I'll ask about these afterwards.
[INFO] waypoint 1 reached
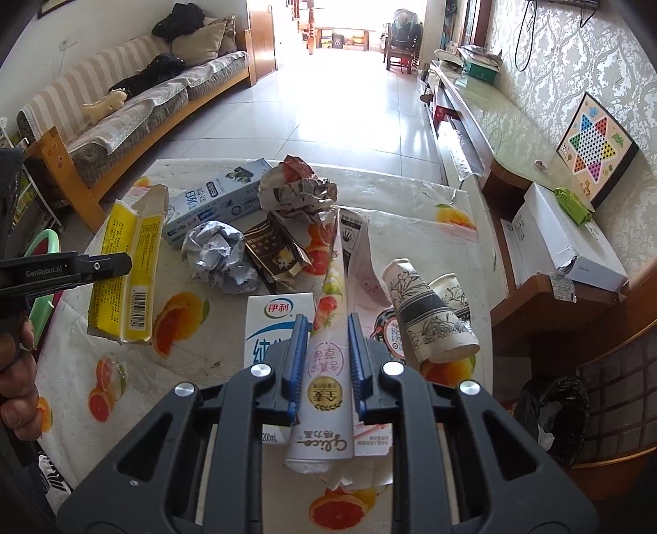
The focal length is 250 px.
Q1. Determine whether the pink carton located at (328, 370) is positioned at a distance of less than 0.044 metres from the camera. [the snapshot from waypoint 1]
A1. no

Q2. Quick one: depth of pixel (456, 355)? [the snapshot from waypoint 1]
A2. 0.157 metres

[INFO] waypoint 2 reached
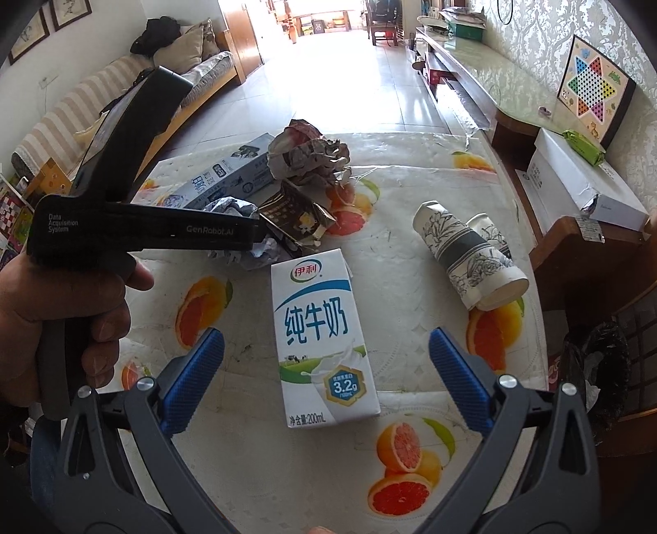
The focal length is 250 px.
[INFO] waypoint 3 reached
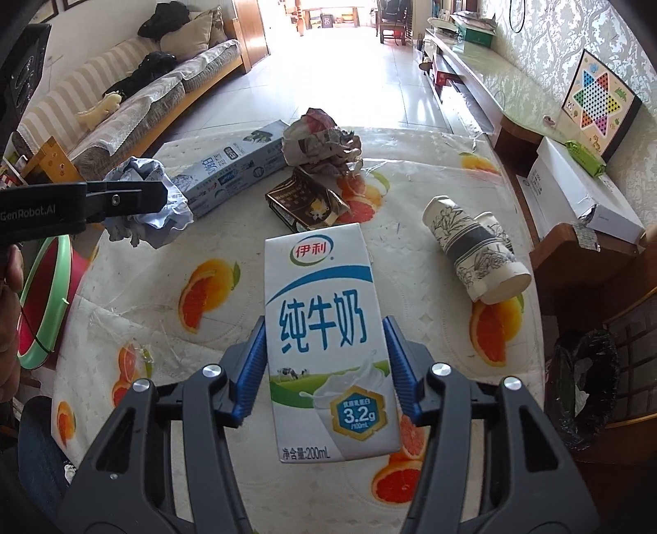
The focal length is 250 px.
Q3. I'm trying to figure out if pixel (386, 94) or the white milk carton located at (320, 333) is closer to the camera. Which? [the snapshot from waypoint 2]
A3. the white milk carton located at (320, 333)

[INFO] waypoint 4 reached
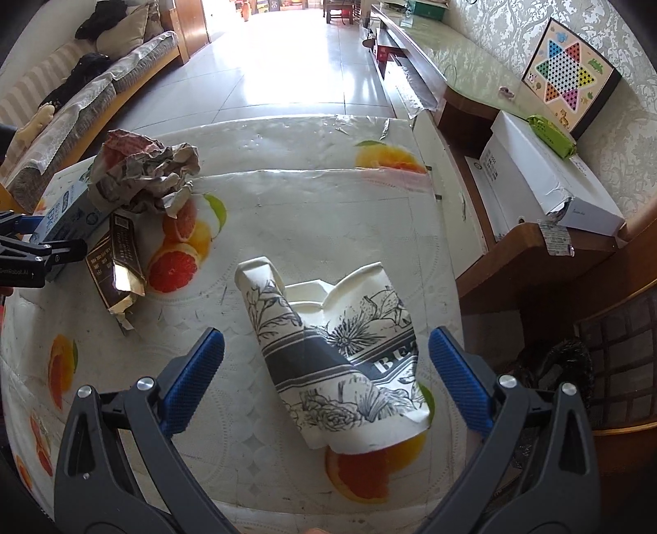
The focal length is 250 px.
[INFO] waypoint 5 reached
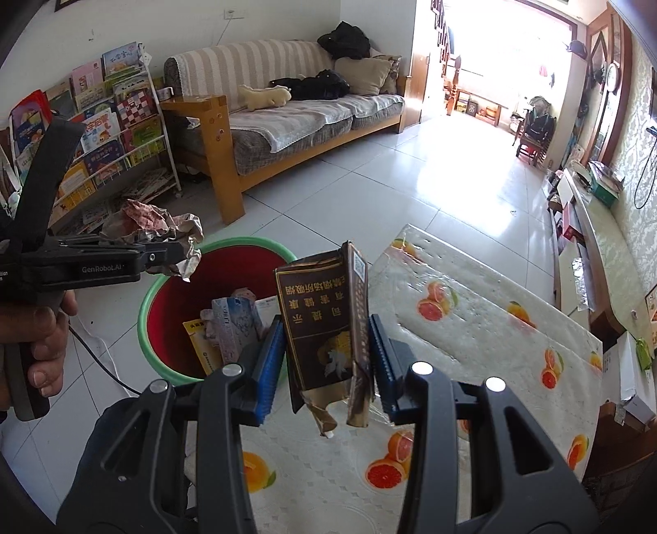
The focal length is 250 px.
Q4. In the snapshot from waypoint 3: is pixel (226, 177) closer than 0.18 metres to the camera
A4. no

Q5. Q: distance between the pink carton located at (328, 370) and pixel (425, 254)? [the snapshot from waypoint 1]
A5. 0.195 metres

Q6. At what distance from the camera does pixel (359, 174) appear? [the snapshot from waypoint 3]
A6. 0.258 metres

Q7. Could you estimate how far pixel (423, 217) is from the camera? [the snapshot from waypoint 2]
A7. 0.177 metres

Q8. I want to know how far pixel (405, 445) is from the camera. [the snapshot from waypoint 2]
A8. 0.127 metres

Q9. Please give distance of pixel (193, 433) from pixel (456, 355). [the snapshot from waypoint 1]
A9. 0.171 metres

